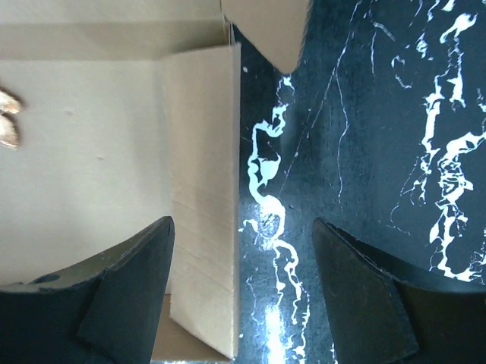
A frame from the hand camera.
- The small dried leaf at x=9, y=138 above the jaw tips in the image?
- Yes.
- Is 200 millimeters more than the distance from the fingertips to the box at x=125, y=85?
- Yes.
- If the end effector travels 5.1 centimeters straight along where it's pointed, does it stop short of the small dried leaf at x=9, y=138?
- Yes.
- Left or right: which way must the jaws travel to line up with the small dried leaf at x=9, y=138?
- The answer is left.
